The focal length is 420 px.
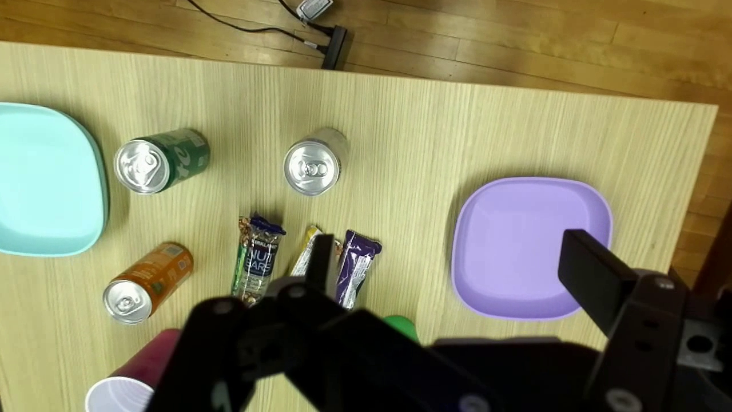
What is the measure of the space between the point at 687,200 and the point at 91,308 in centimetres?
77.3

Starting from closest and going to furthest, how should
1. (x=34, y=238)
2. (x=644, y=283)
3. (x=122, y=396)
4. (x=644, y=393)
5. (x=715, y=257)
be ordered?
(x=644, y=393) → (x=644, y=283) → (x=122, y=396) → (x=34, y=238) → (x=715, y=257)

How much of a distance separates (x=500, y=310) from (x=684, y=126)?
0.987 feet

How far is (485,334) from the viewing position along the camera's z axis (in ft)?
1.857

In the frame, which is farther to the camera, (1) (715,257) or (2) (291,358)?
(1) (715,257)

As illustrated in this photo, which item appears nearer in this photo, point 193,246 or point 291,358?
point 291,358

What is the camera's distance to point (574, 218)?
0.512m

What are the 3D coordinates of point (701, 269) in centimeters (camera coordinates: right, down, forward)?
(111.9, 21.2, 141.2)

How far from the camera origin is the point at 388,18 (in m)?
1.169

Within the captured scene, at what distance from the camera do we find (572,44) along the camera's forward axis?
3.863ft

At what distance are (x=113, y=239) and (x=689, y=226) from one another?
1.599 meters

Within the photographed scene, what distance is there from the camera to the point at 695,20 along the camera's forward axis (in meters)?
1.153

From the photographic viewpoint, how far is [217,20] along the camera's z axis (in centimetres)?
119.8

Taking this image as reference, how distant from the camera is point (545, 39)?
3.849ft

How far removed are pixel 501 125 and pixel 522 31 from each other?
0.836 metres

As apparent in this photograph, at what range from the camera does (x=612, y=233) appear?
51.6cm

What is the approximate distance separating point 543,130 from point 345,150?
0.230 m

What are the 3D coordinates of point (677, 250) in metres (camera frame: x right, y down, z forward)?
(1.022, 0.146, 1.389)

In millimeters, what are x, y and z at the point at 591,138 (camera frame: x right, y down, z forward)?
(256, -78, 484)

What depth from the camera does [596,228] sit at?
1.679 feet

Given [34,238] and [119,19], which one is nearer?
[34,238]

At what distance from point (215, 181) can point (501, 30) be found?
3.195 ft

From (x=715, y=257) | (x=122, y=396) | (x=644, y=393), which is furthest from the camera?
(x=715, y=257)
